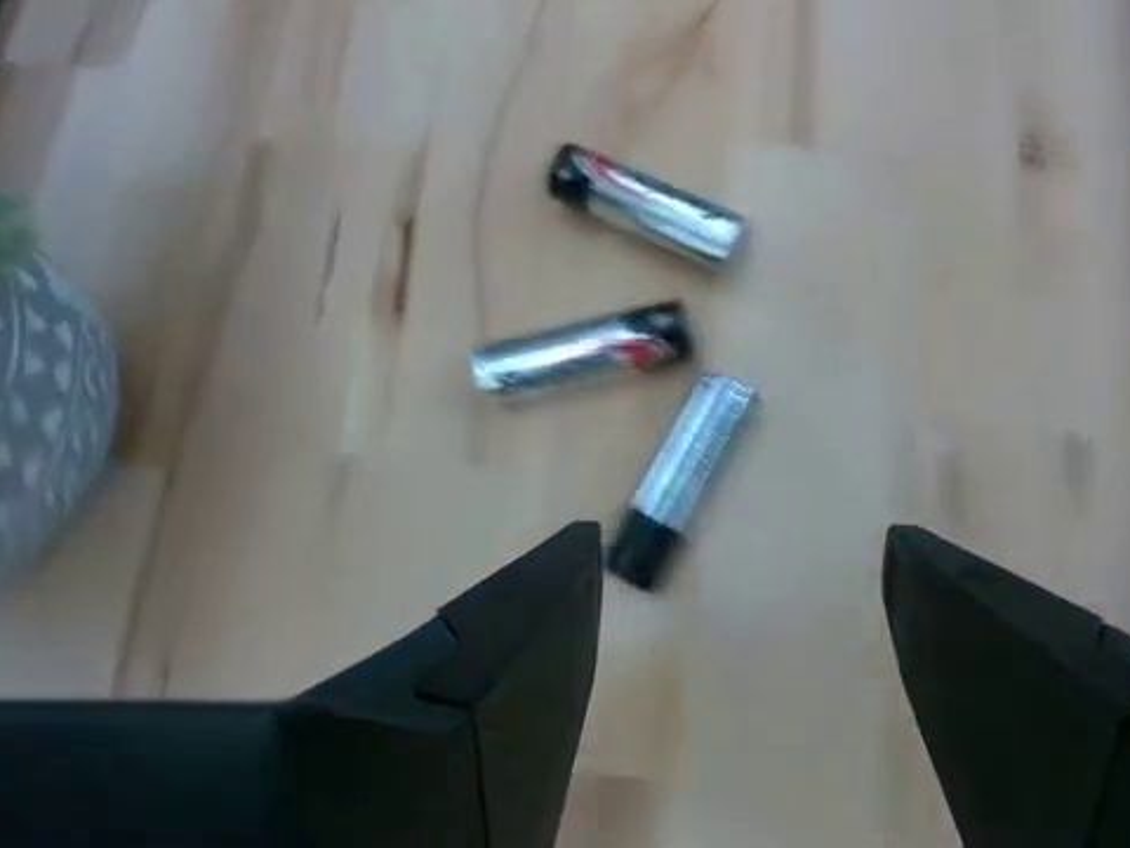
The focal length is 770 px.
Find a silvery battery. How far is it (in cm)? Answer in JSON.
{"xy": [629, 199], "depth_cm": 18.3}
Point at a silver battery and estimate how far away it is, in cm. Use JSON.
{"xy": [716, 411], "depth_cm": 16.7}
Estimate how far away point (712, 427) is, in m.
0.17
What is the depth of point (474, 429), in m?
0.18
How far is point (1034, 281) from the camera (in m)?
0.18
